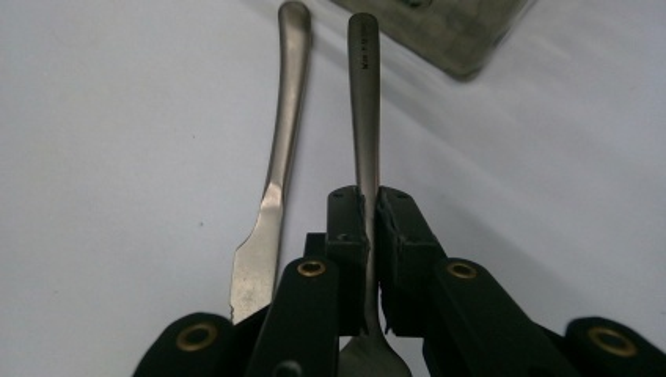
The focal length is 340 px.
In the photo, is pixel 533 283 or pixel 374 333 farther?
pixel 533 283

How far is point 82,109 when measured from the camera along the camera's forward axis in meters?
0.188

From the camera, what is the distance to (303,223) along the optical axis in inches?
6.51

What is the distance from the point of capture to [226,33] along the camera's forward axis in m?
0.189

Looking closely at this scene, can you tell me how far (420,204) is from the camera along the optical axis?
163 millimetres

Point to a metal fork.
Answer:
(362,110)

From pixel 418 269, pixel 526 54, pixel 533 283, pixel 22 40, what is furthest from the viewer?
pixel 22 40

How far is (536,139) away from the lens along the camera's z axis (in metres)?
0.164

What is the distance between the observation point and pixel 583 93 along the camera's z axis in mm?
168

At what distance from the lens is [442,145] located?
167 mm

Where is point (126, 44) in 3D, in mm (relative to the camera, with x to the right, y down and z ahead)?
(-118, -83, 194)

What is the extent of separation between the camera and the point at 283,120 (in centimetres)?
17.5

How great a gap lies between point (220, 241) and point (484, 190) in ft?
0.425

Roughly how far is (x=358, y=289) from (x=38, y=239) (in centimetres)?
18.7

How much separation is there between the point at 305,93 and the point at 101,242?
0.129 metres

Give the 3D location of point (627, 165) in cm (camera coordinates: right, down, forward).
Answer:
(13.8, -1.1, 15.8)

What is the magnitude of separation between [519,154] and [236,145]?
14.0 cm

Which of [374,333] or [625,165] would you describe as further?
[625,165]
